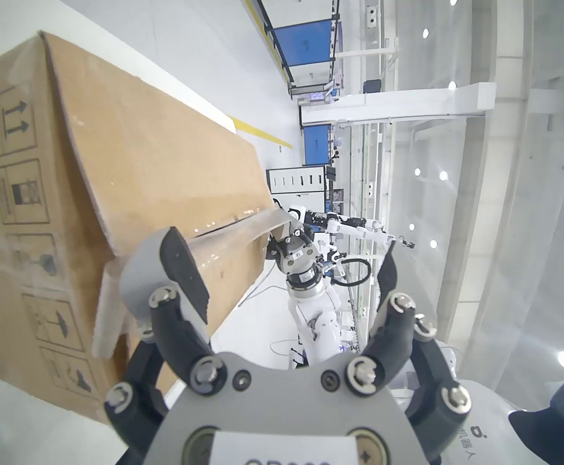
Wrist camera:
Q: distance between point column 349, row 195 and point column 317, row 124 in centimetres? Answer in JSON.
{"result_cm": 270}

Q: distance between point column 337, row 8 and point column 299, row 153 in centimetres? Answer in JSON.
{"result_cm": 357}

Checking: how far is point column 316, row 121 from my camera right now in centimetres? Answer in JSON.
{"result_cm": 612}

